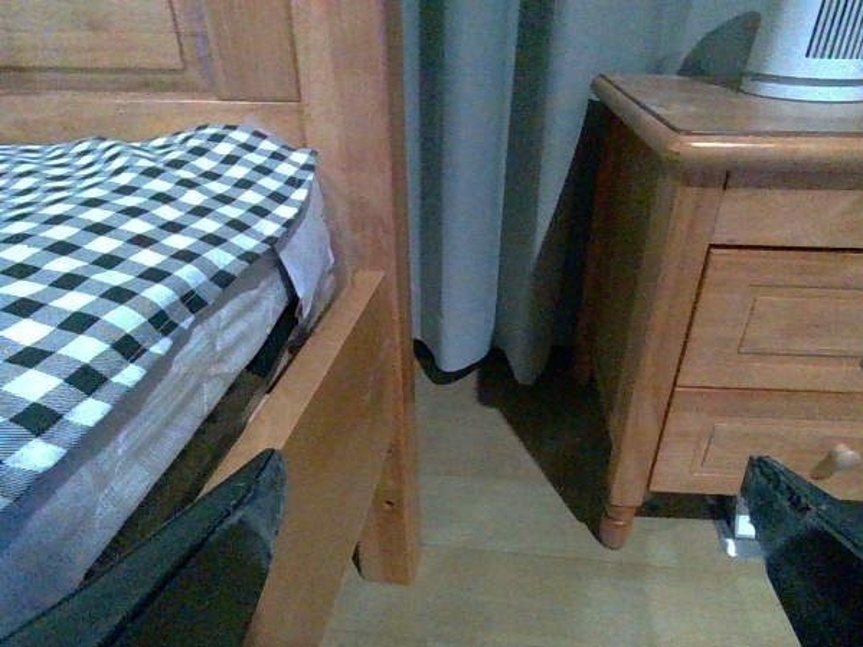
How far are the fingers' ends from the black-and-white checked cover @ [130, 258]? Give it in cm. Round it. 20 cm
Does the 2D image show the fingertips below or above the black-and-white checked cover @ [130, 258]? below
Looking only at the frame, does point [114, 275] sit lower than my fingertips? no
